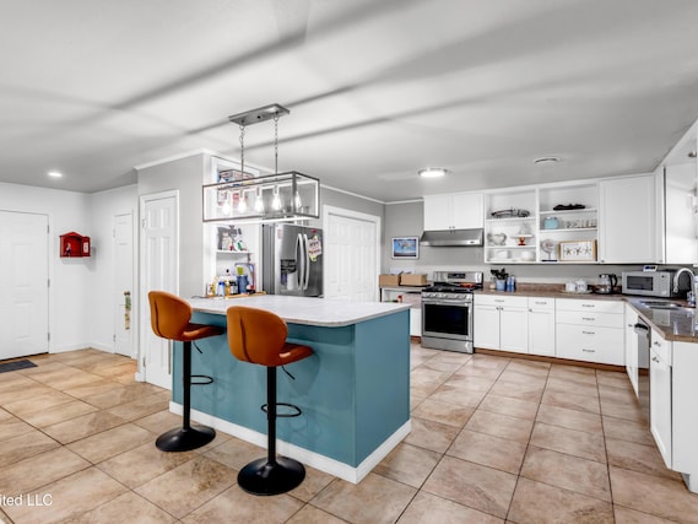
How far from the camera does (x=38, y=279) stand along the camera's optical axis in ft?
17.8

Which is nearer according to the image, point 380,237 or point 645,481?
point 645,481

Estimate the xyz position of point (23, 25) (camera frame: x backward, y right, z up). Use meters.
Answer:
(-1.75, -1.51, 1.10)

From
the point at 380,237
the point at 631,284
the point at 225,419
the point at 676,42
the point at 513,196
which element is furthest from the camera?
the point at 380,237

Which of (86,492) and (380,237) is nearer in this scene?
(86,492)

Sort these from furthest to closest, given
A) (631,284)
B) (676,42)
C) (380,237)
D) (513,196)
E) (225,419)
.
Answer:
(380,237)
(513,196)
(631,284)
(225,419)
(676,42)

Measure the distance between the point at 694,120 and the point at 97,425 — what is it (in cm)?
533

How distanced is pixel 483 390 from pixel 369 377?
207 cm

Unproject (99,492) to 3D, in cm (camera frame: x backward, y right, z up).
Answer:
(-223, -146, -135)

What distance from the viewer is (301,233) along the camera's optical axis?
4.79m

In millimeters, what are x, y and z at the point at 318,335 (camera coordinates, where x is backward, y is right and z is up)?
(-2530, -203, -481)

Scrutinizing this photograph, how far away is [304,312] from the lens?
2600 millimetres

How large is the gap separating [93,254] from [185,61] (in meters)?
4.97

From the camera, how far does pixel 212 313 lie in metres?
2.95

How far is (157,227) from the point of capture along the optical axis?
4.08 meters

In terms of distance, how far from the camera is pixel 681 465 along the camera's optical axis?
2.35m

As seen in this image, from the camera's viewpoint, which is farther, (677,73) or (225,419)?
(225,419)

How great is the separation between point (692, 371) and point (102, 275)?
672 cm

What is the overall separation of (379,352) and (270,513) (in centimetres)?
113

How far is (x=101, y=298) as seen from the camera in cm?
579

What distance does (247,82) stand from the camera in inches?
92.5

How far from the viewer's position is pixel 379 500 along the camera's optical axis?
221 cm

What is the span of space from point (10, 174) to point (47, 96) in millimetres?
3084
